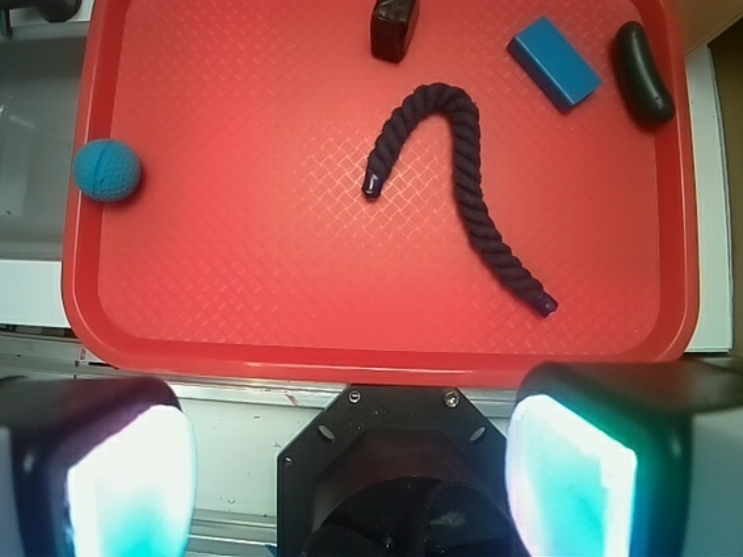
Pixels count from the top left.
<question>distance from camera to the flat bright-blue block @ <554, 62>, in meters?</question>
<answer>The camera is 0.281 meters from the flat bright-blue block @ <554, 62>.</answer>
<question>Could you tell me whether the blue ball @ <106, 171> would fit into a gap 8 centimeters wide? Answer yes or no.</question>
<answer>yes</answer>
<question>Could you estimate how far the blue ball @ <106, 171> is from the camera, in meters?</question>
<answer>About 0.269 meters.</answer>
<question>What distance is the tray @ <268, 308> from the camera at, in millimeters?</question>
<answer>286 millimeters.</answer>
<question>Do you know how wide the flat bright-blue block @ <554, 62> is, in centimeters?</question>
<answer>My estimate is 3.5 centimeters.</answer>
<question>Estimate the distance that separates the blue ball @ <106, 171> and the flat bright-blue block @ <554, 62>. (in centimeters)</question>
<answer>They're about 30.1 centimeters apart.</answer>
